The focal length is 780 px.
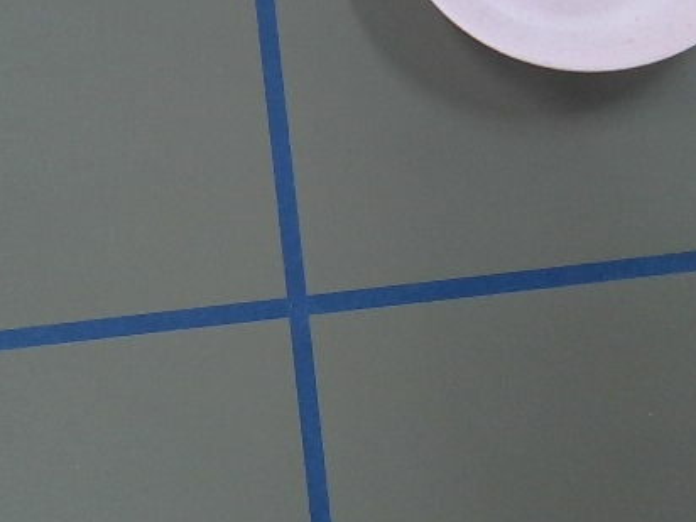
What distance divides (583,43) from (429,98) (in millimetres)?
79

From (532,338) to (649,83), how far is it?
143 mm

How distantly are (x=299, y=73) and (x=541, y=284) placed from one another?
0.164 m

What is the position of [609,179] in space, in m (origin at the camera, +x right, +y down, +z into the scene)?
(0.132, -0.041, 0.408)

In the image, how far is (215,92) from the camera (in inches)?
15.85

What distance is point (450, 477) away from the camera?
401 millimetres

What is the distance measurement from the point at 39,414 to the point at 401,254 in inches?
7.96

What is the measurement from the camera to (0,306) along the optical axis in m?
0.394

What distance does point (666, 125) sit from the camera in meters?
0.410

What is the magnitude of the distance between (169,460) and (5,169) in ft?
0.568

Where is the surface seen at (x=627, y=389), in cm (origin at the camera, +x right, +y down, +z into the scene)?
(13.8, 6.4, 40.5)

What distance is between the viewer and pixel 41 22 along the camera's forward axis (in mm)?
400

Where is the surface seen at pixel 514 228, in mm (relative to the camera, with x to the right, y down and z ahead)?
(84, -16, 406)

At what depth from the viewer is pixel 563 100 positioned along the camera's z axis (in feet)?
1.341

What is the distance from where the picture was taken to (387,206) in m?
0.404

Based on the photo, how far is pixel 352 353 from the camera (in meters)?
0.401

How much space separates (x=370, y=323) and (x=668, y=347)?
14.8 centimetres

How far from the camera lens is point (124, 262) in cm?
39.7
